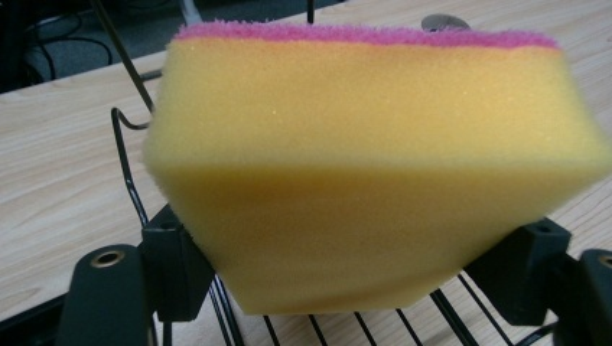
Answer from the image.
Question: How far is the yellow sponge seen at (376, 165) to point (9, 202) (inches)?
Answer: Roughly 10.0 in.

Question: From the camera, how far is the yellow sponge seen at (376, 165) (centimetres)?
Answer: Maybe 3.9 cm.

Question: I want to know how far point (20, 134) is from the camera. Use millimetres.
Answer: Depth: 227 mm.

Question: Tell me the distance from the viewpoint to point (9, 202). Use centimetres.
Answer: Roughly 19.7 cm from the viewpoint.

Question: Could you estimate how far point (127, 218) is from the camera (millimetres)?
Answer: Roughly 194 mm from the viewpoint.

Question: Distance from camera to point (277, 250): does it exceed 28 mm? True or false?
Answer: True

